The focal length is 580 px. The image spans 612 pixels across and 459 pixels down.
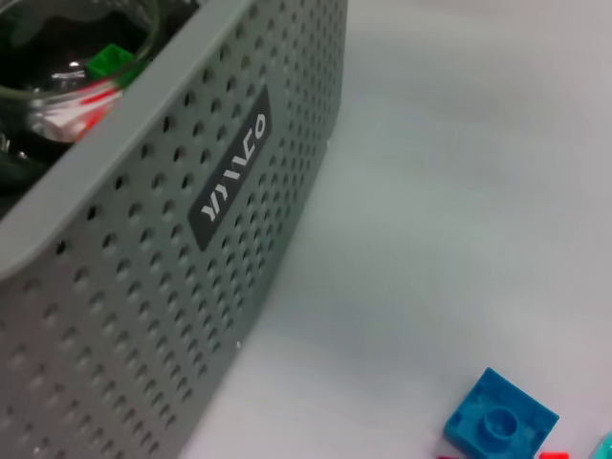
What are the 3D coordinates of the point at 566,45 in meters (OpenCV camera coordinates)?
(0.171, -0.121, 0.379)

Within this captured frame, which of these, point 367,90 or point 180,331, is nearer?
point 180,331

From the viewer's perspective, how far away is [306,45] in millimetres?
225

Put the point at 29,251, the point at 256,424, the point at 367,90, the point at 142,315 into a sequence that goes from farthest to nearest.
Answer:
1. the point at 367,90
2. the point at 256,424
3. the point at 142,315
4. the point at 29,251

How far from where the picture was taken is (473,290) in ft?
0.890

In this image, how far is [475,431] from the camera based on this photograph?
0.225 metres

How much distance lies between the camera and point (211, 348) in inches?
8.39

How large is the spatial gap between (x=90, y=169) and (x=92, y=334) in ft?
0.155

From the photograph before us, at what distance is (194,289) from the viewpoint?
0.611 ft

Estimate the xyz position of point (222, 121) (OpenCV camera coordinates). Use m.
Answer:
(-0.022, -0.032, 0.169)

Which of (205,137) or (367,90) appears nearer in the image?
(205,137)

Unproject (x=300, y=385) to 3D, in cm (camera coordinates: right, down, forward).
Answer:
(0.0, 6.4, 24.6)

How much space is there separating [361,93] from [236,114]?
193mm

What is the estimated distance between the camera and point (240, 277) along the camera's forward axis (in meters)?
0.218

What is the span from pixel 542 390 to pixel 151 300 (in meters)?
0.168

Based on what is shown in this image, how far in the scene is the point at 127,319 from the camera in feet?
0.501

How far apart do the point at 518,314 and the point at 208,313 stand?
0.144m

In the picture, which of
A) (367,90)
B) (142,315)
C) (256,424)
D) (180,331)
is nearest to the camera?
(142,315)

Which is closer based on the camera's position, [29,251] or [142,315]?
[29,251]

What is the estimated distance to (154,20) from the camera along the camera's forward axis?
0.222 metres

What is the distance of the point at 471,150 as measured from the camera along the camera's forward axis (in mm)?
325

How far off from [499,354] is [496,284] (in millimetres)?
36

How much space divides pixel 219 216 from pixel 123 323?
0.048 m
